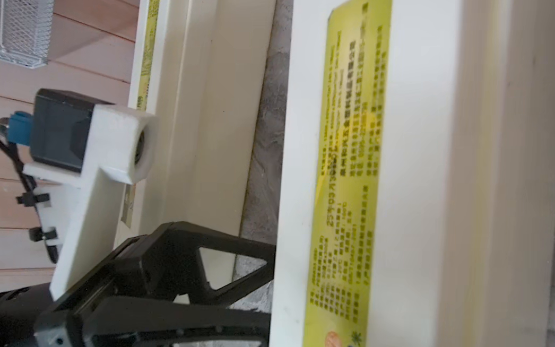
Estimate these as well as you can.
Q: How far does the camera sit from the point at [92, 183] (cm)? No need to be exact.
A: The depth is 16 cm.
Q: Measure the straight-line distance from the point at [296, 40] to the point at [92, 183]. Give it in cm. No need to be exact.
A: Close to 10 cm.
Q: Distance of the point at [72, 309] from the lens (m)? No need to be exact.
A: 0.15 m or so.
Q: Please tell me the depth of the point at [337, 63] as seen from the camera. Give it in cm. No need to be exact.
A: The point at [337, 63] sits about 12 cm away.
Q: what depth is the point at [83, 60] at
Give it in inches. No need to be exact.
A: About 24 in.
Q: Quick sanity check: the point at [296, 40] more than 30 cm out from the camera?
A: no
